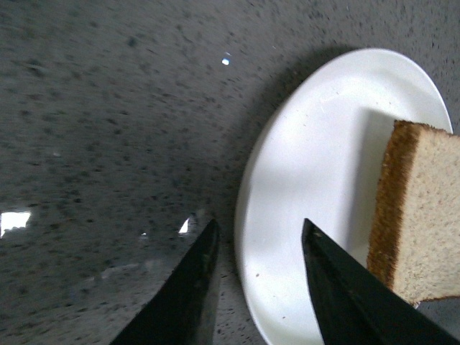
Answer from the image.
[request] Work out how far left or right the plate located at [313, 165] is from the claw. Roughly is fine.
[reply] right 0.03 m
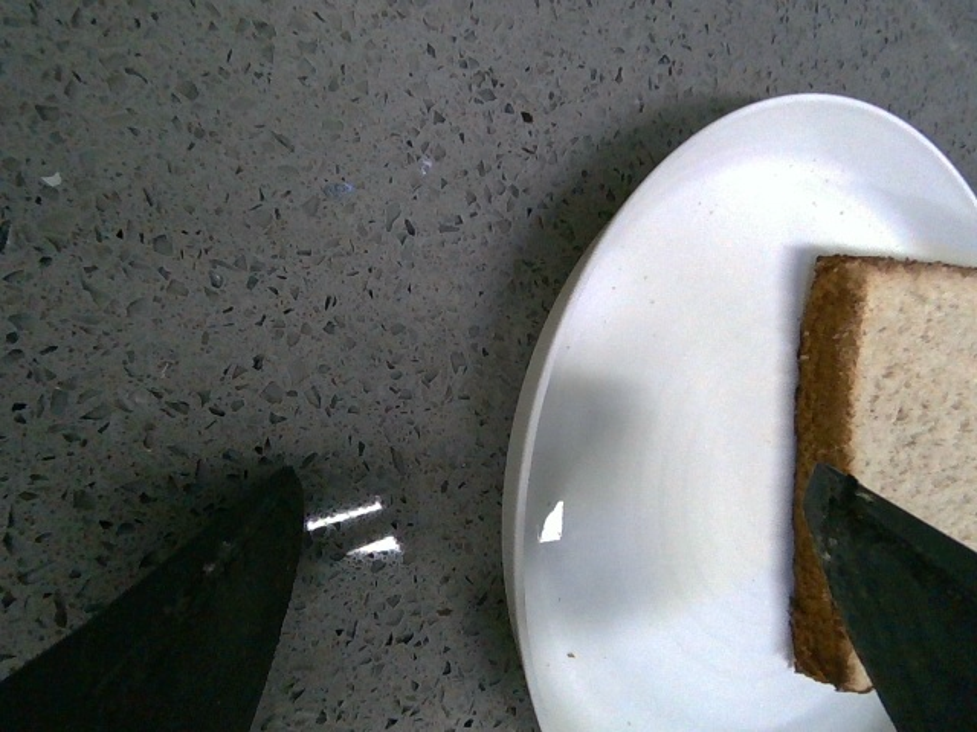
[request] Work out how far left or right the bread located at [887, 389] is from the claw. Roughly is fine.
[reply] right 0.09 m
